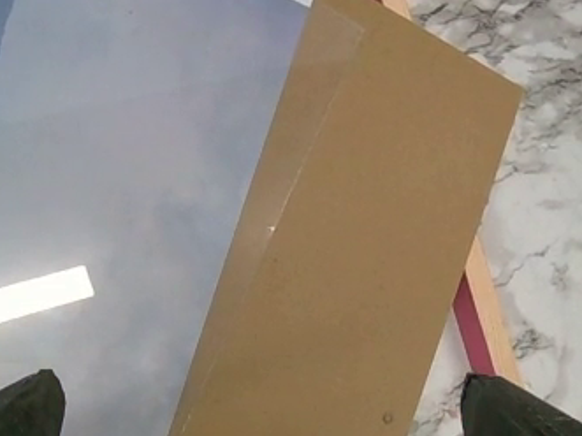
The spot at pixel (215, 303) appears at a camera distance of 30.9cm.
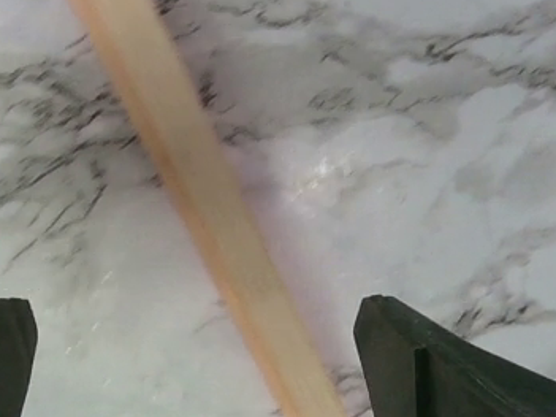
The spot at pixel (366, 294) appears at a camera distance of 22.1cm.
